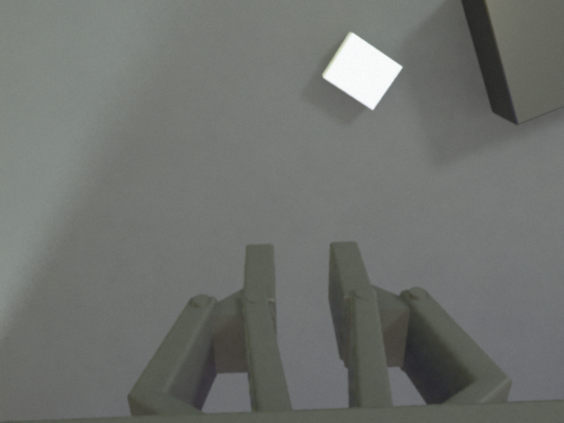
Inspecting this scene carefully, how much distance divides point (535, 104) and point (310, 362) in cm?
27.0

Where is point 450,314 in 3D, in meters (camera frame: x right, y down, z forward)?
(0.140, 0.086, 0.407)

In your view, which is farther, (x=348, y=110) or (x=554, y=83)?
(x=348, y=110)

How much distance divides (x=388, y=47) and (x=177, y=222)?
201 millimetres

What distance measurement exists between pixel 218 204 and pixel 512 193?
22.1 centimetres

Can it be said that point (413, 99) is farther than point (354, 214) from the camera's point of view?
No

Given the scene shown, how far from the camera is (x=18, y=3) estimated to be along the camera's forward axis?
1.065ft

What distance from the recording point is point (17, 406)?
459 mm

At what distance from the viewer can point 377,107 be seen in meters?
0.344

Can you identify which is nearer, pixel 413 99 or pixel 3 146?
pixel 413 99

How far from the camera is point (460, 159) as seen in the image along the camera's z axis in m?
0.356

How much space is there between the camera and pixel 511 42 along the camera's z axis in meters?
0.285

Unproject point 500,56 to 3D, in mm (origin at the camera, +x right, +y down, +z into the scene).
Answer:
(128, -91, 288)

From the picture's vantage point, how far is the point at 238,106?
0.346 m

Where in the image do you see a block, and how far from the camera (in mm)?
(361,70), 319 mm

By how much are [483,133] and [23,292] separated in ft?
1.266

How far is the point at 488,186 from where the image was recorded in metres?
0.364

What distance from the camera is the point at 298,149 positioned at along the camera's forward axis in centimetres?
35.7
